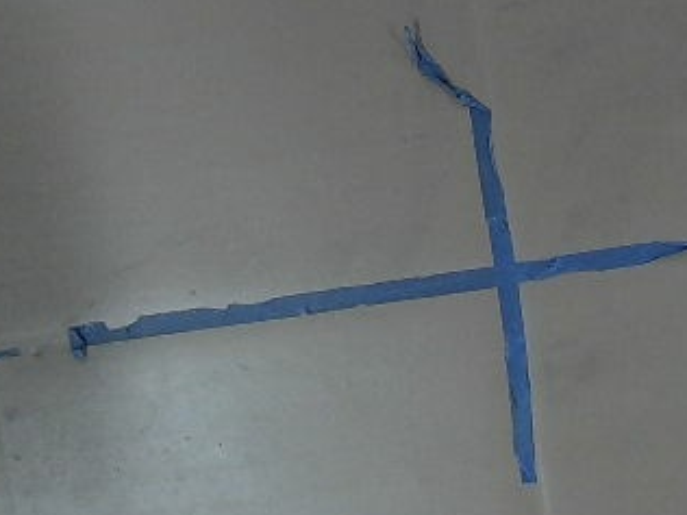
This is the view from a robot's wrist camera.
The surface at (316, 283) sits 48 centimeters from the camera.
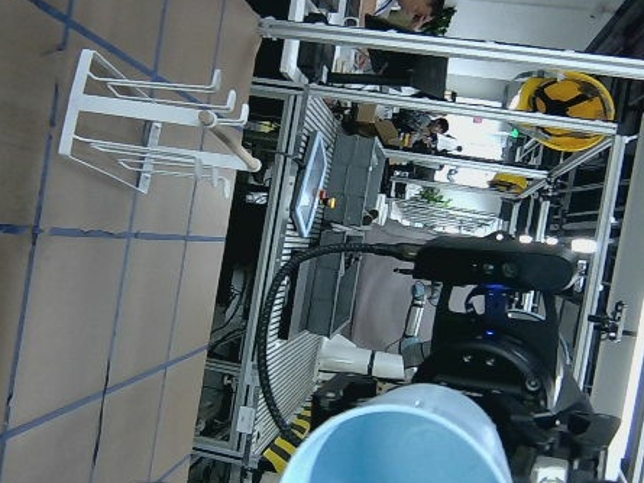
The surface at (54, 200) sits 79 centimeters from the camera.
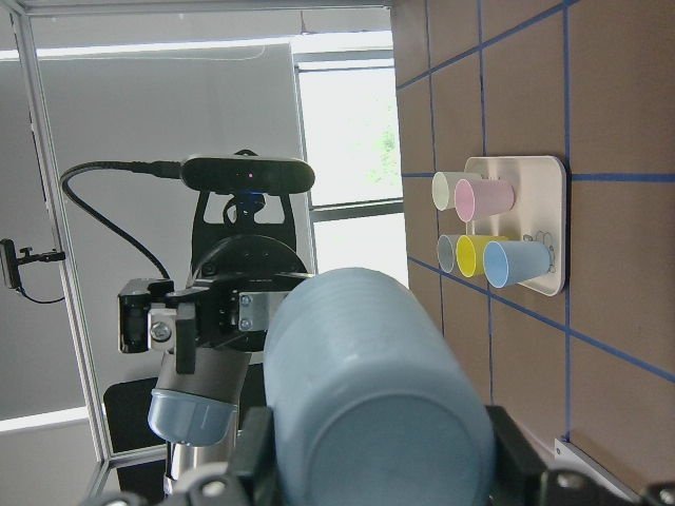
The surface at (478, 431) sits 12 centimeters from the camera.
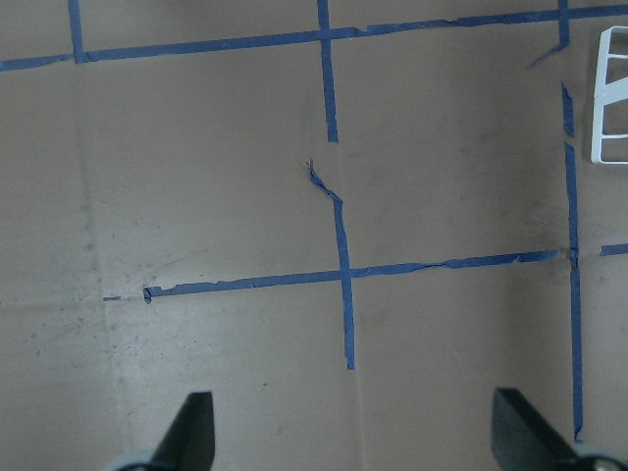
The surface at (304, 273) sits 47 centimeters from the camera.
